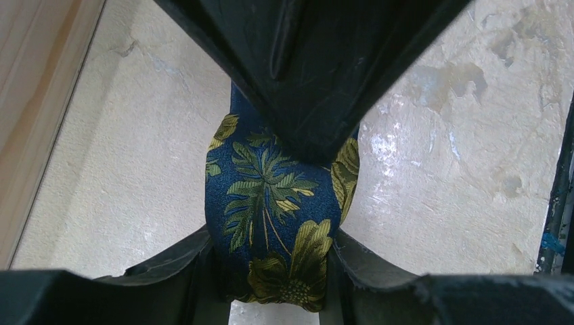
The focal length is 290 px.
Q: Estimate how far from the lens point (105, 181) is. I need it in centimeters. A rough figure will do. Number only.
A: 16
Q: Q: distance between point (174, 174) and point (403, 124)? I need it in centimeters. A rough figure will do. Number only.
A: 13
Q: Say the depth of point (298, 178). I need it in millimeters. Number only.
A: 93
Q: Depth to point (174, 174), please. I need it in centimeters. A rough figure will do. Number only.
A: 16
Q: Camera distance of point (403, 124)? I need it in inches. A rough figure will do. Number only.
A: 7
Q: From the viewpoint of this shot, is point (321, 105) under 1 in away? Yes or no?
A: No
